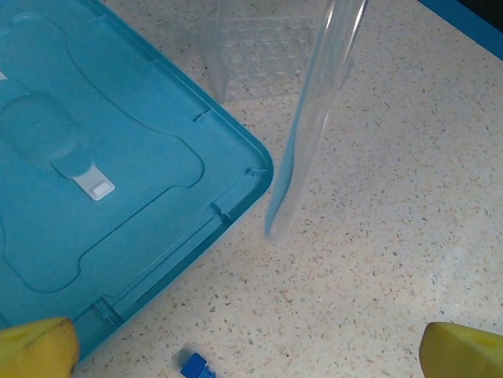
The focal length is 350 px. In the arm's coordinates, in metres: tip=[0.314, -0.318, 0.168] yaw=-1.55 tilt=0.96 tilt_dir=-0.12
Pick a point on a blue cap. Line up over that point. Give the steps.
Blue cap: pixel (195, 369)
Spot straight below the gripper: (202, 368)
Gap right in the picture ≈ -0.004 m
Gap up in the picture ≈ -0.001 m
Picture right, in the arm's axes = (cos(yaw), sin(yaw)) = (cos(-1.55), sin(-1.55)) = (0.021, -1.000)
Picture up, in the arm's axes = (-sin(yaw), cos(yaw)) = (1.000, 0.021)
Move = gap right · picture right + gap up · picture up = -0.004 · (0.021, -1.000) + (-0.001) · (1.000, 0.021) = (-0.001, 0.004) m
New position = tip + move = (0.314, -0.318) + (-0.001, 0.004) = (0.313, -0.314) m
Distance to move = √((-0.001)² + 0.004²) = 0.004 m
Lined up before the move (within 0.02 m)? 0.004 < 0.02, so yes
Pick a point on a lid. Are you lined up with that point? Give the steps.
Lid: pixel (105, 171)
Spot straight below the gripper: (202, 368)
Gap right in the picture ≈ -0.084 m
Gap up in the picture ≈ 0.139 m
Picture right, in the arm's axes = (cos(yaw), sin(yaw)) = (cos(-1.55), sin(-1.55)) = (0.021, -1.000)
Picture up, in the arm's axes = (-sin(yaw), cos(yaw)) = (1.000, 0.021)
Move = gap right · picture right + gap up · picture up = -0.084 · (0.021, -1.000) + 0.139 · (1.000, 0.021) = (0.137, 0.087) m
New position = tip + move = (0.314, -0.318) + (0.137, 0.087) = (0.451, -0.231) m
Distance to move = √(0.137² + 0.087²) = 0.162 m
Lined up (within 0.02 m)? 0.162 ≥ 0.02, so no
